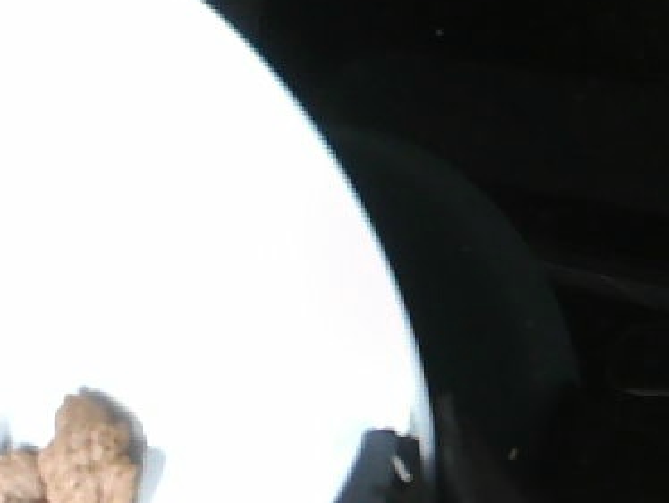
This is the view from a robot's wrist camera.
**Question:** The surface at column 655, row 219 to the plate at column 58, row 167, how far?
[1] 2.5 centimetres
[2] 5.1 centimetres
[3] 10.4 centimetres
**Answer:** [3] 10.4 centimetres

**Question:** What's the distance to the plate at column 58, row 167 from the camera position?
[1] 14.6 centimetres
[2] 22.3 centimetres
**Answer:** [1] 14.6 centimetres

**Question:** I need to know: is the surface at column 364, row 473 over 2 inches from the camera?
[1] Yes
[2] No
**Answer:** [1] Yes

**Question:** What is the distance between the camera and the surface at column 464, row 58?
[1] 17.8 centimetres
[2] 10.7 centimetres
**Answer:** [1] 17.8 centimetres

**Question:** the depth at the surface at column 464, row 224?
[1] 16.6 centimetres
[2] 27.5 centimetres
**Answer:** [1] 16.6 centimetres

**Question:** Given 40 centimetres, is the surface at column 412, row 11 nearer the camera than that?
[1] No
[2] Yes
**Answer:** [2] Yes

